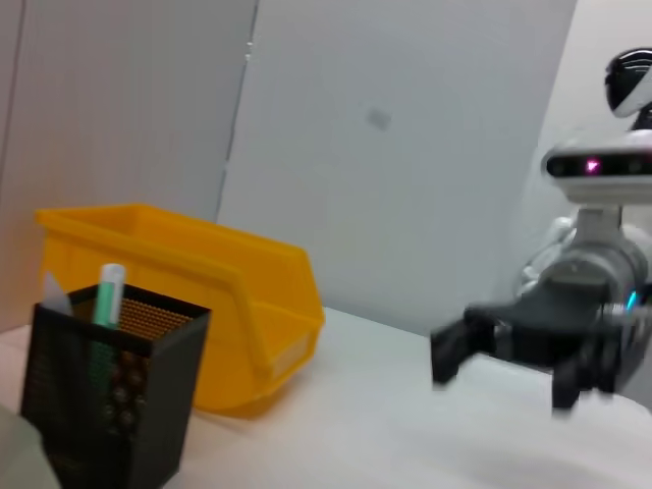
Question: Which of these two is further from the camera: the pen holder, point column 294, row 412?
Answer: point column 294, row 412

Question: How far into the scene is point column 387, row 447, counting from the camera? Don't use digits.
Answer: fifty centimetres

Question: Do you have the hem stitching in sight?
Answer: no

